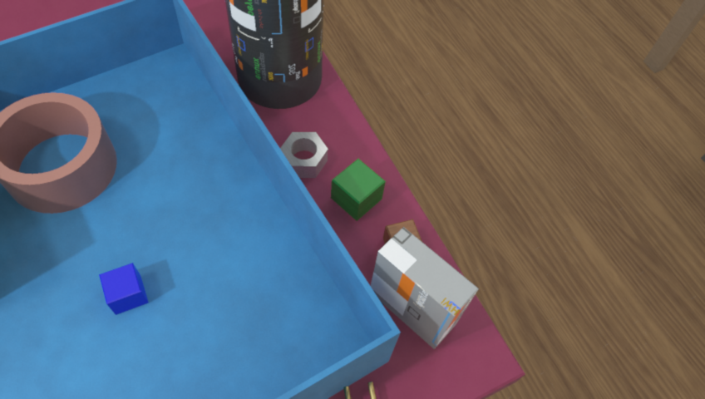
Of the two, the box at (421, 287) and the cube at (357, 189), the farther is the cube.
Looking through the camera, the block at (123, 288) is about 47 centimetres away.
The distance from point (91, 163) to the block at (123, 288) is 12 centimetres.
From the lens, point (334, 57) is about 177 centimetres away.
